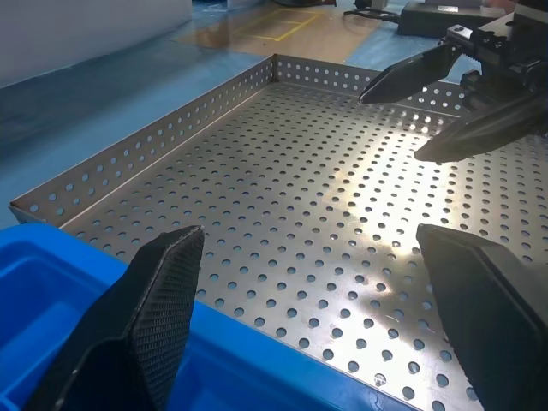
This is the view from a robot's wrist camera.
1. Give me the difference in range between the surface at <189, 170> and the surface at <169, 318>, the first being farther. Reply in plain English.
Estimated 250 mm.
2. Give me the difference in range between the surface at <410, 146> and the surface at <228, 263>, the first being farther. Reply in plain English.
Estimated 124 mm.
3. Give me the difference in range between the surface at <256, 120> and the surface at <310, 156>, the first being farther. Reply in plain English.
Estimated 64 mm.
4. Measure the surface at <256, 120> to the surface at <228, 263>, straight line. Reply in plain English.
I get 226 mm.
